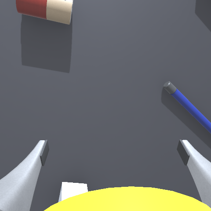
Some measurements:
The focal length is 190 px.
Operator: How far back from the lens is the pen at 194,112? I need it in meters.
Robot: 0.25
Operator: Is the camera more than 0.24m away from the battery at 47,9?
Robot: Nope.
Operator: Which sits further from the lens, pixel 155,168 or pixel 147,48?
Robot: pixel 155,168
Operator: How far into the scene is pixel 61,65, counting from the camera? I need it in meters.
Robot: 0.21
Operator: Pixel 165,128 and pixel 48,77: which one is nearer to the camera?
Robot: pixel 48,77
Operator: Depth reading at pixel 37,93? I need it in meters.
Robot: 0.21
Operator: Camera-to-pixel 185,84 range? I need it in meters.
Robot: 0.25
